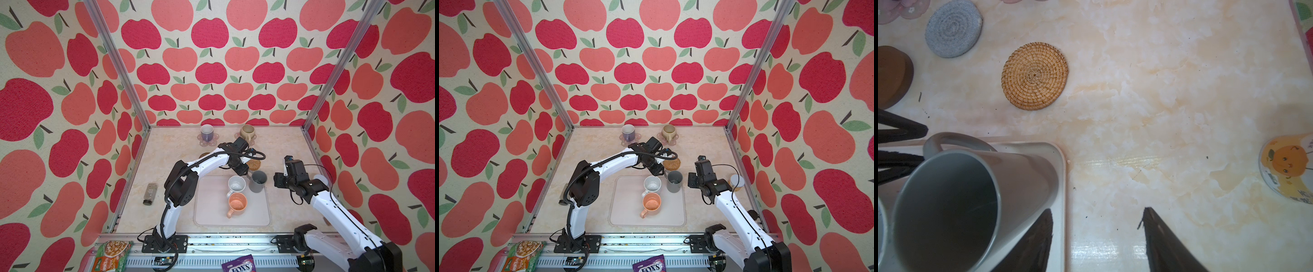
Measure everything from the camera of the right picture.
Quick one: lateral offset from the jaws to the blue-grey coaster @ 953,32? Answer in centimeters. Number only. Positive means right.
-24.9

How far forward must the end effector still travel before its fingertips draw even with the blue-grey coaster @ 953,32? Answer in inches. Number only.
9.9

